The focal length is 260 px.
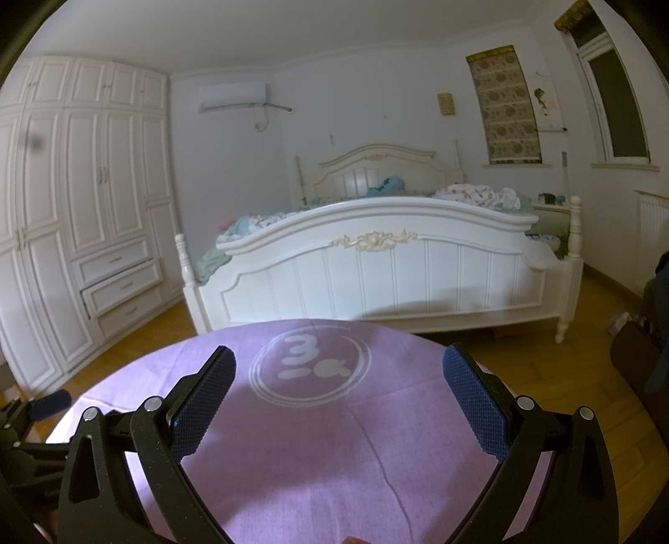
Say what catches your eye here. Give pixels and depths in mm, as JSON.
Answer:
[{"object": "printed logo", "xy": [312, 370], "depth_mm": 295}]

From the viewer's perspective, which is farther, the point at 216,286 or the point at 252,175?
the point at 252,175

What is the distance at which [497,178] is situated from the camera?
2.311 metres

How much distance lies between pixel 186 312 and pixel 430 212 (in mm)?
2157

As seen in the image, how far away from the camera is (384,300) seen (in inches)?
41.83

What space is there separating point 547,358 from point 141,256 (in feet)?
9.945

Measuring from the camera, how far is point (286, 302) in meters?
1.149

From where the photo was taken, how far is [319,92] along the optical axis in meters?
2.606

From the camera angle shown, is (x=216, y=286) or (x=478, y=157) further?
(x=478, y=157)

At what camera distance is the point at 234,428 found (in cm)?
21.6

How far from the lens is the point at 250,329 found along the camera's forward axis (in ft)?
1.329

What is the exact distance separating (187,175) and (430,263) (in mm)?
2723

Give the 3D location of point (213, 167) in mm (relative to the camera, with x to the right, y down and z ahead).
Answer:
(-1419, -1302, 2548)

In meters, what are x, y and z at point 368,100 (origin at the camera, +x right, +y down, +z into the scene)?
(0.385, -2.138, 2.539)

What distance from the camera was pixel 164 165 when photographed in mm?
2104

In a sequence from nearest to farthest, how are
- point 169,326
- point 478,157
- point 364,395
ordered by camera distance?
point 364,395 < point 169,326 < point 478,157

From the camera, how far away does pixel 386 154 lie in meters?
2.702

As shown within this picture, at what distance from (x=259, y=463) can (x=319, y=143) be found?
322.6 cm
